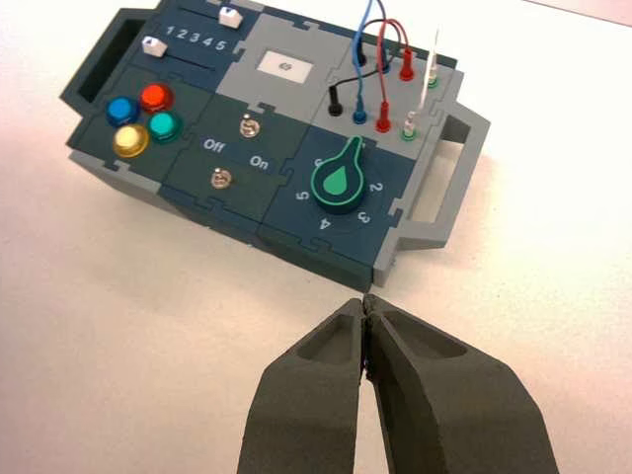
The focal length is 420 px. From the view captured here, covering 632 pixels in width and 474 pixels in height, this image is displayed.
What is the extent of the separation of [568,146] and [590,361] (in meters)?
0.219

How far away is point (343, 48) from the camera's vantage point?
1.294ft

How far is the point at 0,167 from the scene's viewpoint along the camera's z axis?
514mm

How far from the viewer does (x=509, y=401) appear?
0.233 feet

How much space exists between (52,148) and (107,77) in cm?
13.4

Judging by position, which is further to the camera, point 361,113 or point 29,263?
point 29,263

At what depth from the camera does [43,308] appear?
0.453 metres

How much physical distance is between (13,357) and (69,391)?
75mm

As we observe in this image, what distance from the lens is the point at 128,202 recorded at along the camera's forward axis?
477 millimetres

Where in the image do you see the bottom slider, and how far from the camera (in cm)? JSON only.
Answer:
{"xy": [153, 45], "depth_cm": 40.8}

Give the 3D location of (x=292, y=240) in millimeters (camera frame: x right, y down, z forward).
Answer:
(-18, 3, 346)

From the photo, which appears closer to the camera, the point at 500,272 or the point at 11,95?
the point at 500,272

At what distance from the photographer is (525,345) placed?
0.378 meters

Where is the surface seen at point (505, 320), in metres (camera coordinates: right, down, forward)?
(0.179, 0.079, 0.387)

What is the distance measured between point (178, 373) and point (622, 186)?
1.582 ft

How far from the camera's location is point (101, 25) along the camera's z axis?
1.836 ft

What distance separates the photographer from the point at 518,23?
479 mm

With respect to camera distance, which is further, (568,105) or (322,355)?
(568,105)
